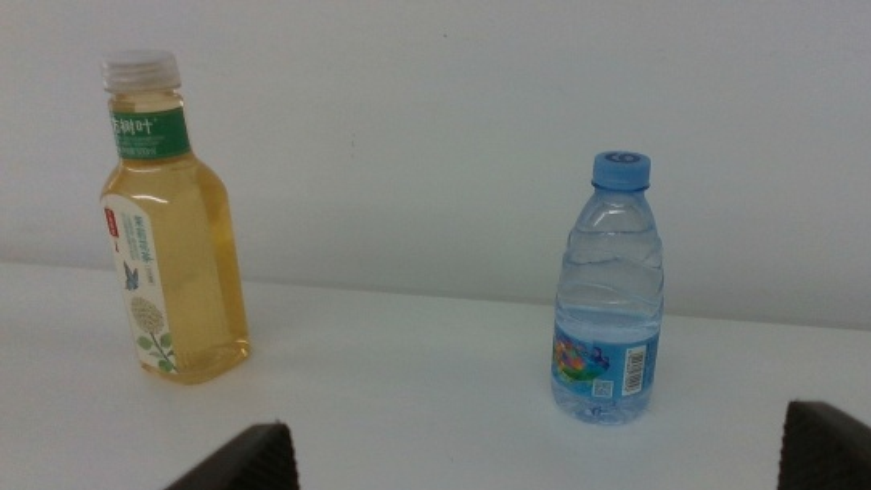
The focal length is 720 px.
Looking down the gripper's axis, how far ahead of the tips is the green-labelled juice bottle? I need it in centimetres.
32.6 centimetres along the approach axis.
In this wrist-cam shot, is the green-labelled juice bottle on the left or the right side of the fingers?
Confirmed: left.
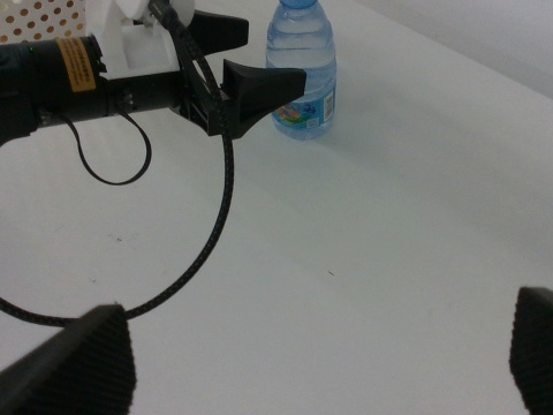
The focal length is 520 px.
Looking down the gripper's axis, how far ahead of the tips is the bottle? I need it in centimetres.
37.1 centimetres along the approach axis.
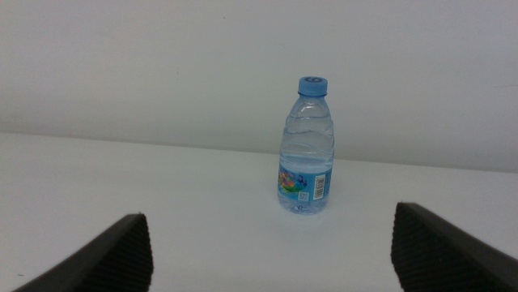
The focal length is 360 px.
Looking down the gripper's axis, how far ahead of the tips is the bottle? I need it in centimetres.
31.3 centimetres along the approach axis.
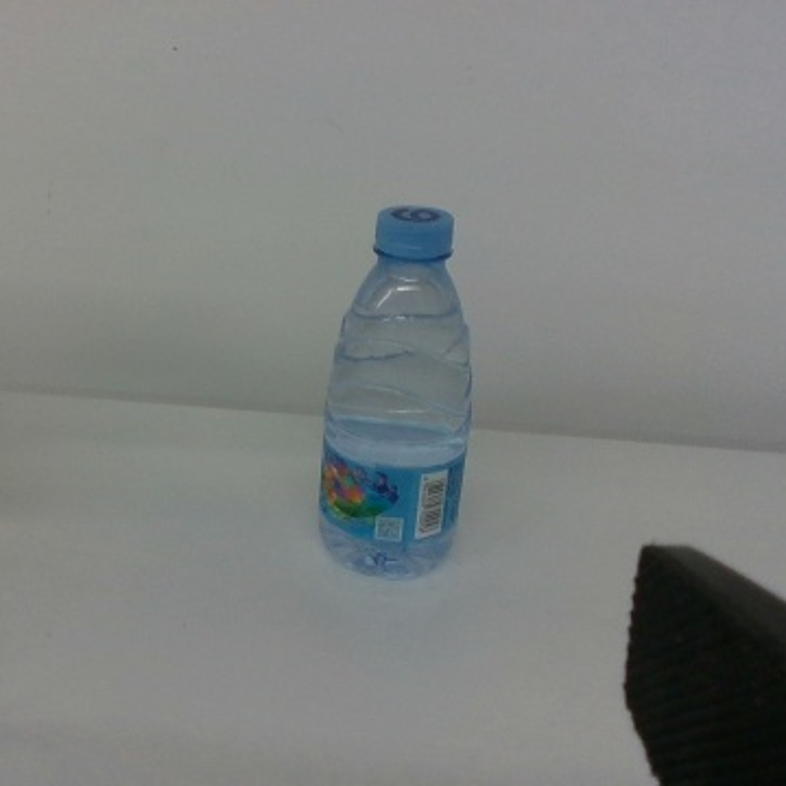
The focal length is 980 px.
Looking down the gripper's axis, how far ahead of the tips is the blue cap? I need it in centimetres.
32.3 centimetres along the approach axis.
